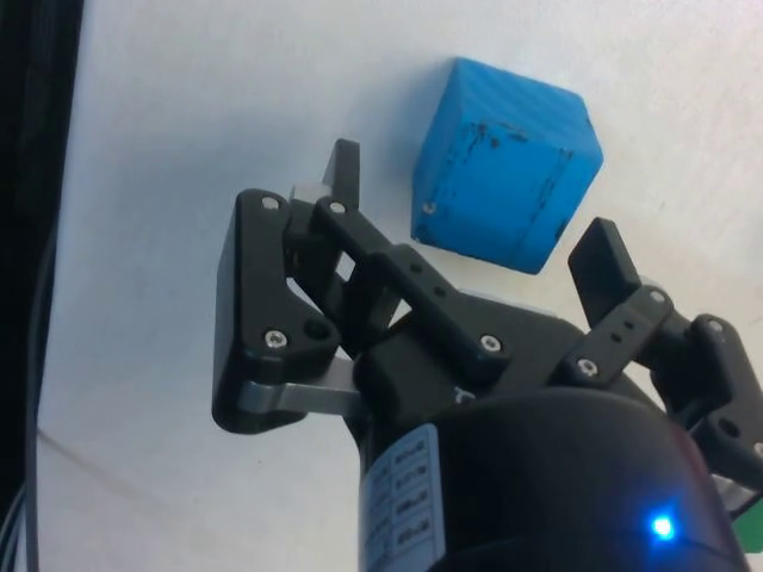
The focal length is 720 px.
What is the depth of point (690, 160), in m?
0.286
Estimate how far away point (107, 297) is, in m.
0.342
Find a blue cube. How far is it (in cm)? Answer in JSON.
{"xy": [509, 160], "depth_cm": 23.4}
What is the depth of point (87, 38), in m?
0.269
